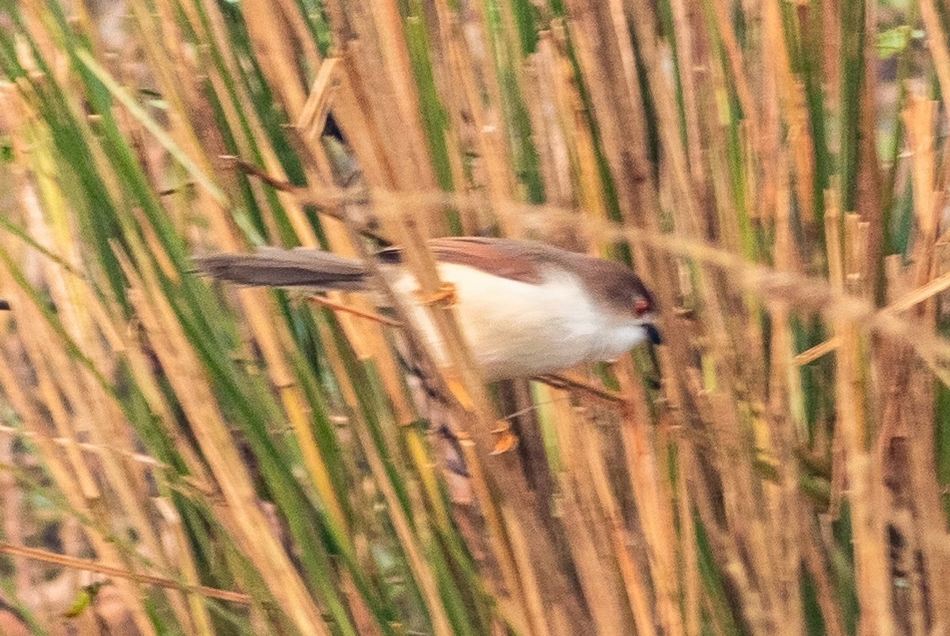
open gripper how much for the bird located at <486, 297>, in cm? Looks like 4.8 cm.
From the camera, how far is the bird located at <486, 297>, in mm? Maybe 615 mm.
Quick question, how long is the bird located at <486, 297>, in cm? Around 16.8 cm long.
